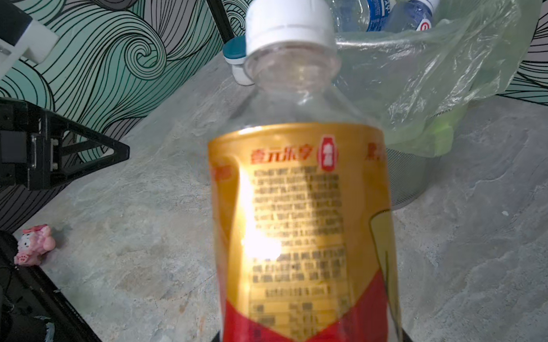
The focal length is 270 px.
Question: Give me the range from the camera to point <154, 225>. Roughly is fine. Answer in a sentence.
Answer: The distance from the camera to point <154, 225> is 21 inches.

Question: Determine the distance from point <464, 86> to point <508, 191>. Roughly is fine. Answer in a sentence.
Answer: Point <464, 86> and point <508, 191> are 11 inches apart.

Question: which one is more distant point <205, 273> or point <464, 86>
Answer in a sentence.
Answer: Between point <205, 273> and point <464, 86>, the greater distance from the camera belongs to point <205, 273>.

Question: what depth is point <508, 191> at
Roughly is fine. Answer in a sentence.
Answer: The depth at point <508, 191> is 15 inches.

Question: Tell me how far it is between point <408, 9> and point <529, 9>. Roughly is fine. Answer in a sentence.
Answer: The straight-line distance between point <408, 9> and point <529, 9> is 5 inches.

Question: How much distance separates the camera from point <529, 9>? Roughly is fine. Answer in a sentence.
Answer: The distance between the lens and point <529, 9> is 8 inches.

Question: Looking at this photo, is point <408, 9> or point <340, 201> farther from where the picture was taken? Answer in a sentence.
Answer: Of the two, point <408, 9> and point <340, 201>, the farther is point <408, 9>.

